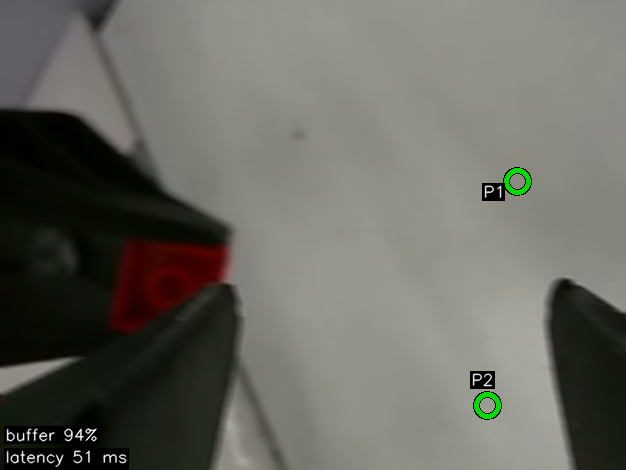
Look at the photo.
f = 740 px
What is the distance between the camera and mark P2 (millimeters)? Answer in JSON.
{"value_mm": 382}

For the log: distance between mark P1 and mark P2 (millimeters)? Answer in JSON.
{"value_mm": 118}

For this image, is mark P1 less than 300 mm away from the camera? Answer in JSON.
{"value": false}

